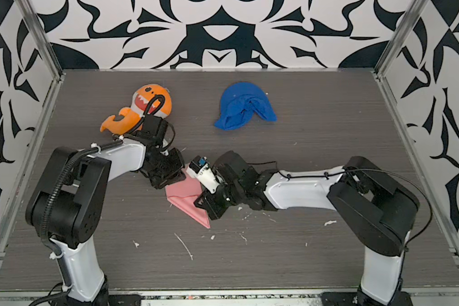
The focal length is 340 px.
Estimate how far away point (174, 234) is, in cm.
87.2
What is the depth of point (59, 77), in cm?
125.7
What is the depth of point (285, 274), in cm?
81.3
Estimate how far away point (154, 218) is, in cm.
88.9
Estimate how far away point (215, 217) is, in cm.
81.3
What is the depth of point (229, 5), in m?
1.088
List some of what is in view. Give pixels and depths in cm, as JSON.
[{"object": "blue cloth cap", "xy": [238, 103], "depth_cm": 107.3}]
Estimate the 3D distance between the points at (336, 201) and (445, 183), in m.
0.671
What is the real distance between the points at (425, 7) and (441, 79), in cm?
23.3
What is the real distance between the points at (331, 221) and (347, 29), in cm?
64.7
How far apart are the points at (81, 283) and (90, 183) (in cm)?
21.9
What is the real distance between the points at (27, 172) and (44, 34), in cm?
45.6
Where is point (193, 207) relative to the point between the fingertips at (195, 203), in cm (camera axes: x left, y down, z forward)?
0.6, 0.7, -0.8
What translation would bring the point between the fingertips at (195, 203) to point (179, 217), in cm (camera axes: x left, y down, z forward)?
4.1, 3.4, -1.0
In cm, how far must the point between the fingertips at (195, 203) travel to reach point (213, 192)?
10.5
